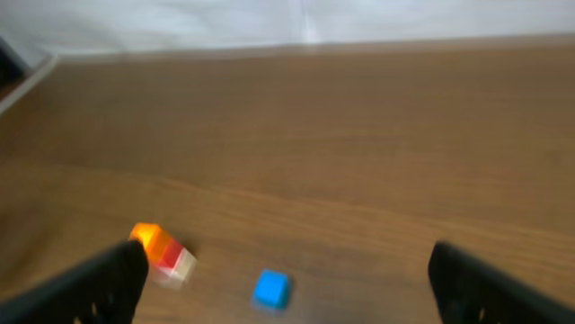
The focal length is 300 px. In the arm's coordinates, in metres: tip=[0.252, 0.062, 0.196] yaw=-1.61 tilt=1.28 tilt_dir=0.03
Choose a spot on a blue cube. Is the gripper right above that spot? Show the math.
Blue cube: pixel (270, 288)
Where the gripper would land: below the picture
Gap right in the picture ≈ -0.052 m
Gap up in the picture ≈ 0.063 m
Picture right, in the arm's axes = (cos(yaw), sin(yaw)) = (cos(-1.61), sin(-1.61)) = (-0.039, -0.999)
Picture up, in the arm's axes = (-sin(yaw), cos(yaw)) = (0.999, -0.039)
Move = gap right × picture right + gap up × picture up = -0.052 × (-0.039, -0.999) + 0.063 × (0.999, -0.039) = (0.065, 0.049) m
Goal = tip + move = (0.252, 0.062) + (0.065, 0.049) = (0.317, 0.111) m
Length of the move = √(0.065² + 0.049²) = 0.081 m
Lined up (within 0.02 m)? 0.081 ≥ 0.02, so no
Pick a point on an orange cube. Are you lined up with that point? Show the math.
Orange cube: pixel (154, 242)
Where the gripper would land: below the picture
Gap right in the picture ≈ -0.162 m
Gap up in the picture ≈ 0.098 m
Picture right, in the arm's axes = (cos(yaw), sin(yaw)) = (cos(-1.61), sin(-1.61)) = (-0.039, -0.999)
Picture up, in the arm's axes = (-sin(yaw), cos(yaw)) = (0.999, -0.039)
Move = gap right × picture right + gap up × picture up = -0.162 × (-0.039, -0.999) + 0.098 × (0.999, -0.039) = (0.104, 0.158) m
Goal = tip + move = (0.252, 0.062) + (0.104, 0.158) = (0.356, 0.220) m
Length of the move = √(0.104² + 0.158²) = 0.189 m
Lined up (within 0.02 m)? 0.189 ≥ 0.02, so no
